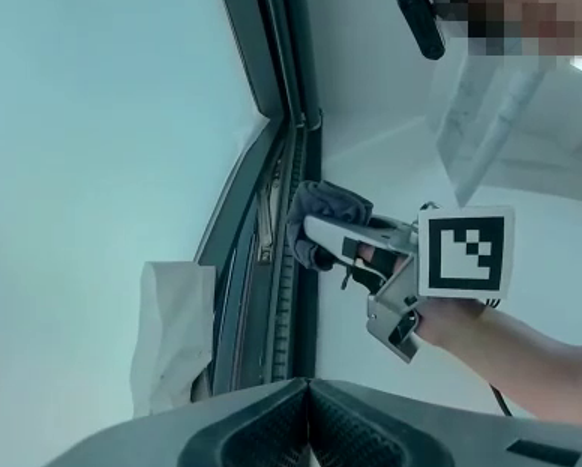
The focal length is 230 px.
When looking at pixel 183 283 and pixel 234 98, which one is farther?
pixel 234 98

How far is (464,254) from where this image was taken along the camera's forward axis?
0.398 feet

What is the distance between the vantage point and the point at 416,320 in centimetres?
16.9

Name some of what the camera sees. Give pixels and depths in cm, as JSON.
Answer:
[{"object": "cloth", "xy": [329, 206], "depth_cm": 23.2}]

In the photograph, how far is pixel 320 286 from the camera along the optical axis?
33.4cm

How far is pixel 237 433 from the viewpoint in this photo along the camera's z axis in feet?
0.174

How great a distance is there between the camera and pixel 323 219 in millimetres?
222

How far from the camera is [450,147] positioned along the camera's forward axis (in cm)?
80.7

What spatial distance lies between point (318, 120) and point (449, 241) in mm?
427

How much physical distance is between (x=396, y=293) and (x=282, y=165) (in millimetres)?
321

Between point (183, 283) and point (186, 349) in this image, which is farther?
point (183, 283)

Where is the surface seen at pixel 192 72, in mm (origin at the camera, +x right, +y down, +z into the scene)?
(-136, -225, 276)

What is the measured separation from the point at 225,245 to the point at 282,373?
0.190 m

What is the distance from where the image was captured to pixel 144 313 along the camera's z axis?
21.9 centimetres

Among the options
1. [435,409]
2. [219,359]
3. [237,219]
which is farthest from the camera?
[237,219]

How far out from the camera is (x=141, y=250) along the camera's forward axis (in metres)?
0.231

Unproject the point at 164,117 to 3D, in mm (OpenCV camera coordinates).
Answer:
(-152, -143, 247)

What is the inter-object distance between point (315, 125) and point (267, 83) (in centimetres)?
13.0
